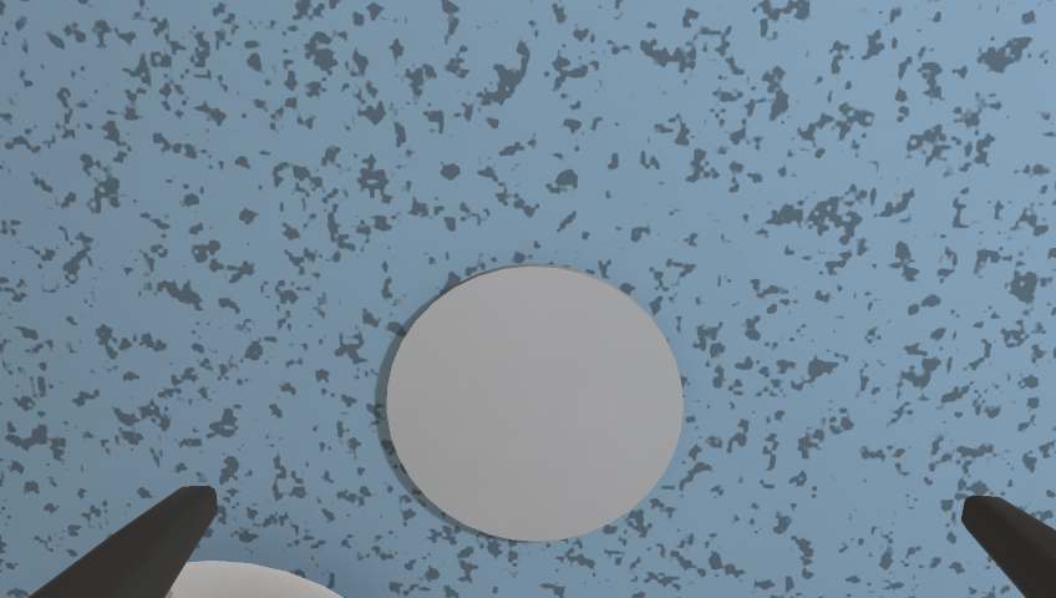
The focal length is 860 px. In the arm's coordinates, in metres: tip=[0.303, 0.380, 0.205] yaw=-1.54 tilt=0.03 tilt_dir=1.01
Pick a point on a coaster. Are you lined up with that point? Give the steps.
Coaster: at (534, 403)
Where the gripper would land: (567, 255)
Error right in the image ≈ -0.008 m
Error up in the image ≈ -0.047 m
Image right, in the arm's axes = (cos(yaw), sin(yaw)) = (cos(-1.54), sin(-1.54)) = (0.031, -1.000)
Image up, in the arm's axes = (-sin(yaw), cos(yaw)) = (1.000, 0.031)
Move = error right * image right + error up * image up = -0.008 * (0.031, -1.000) + (-0.047) * (1.000, 0.031) = (-0.047, 0.007) m
Target = tip + move = (0.303, 0.380) + (-0.047, 0.007) = (0.256, 0.387) m
Length of the move = sqrt((-0.047)^2 + 0.007^2) = 0.048 m
Lined up (within 0.02 m)? 0.048 >= 0.02, so no
